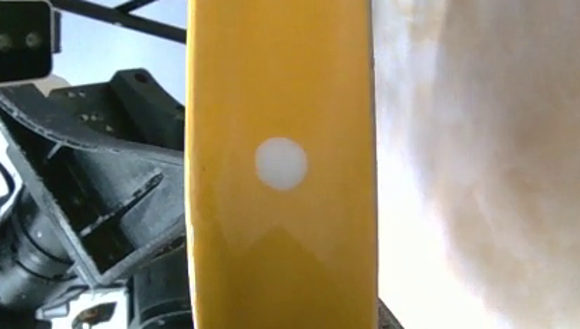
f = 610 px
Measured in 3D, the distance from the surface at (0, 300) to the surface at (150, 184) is 16.2 centimetres.
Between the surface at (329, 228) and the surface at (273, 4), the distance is 3.2 centimetres.
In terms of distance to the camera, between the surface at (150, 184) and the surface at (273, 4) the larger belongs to the surface at (150, 184).
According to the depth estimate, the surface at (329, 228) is 8.8 centimetres from the camera.
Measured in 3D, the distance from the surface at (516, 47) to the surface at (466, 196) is 6.5 centimetres.
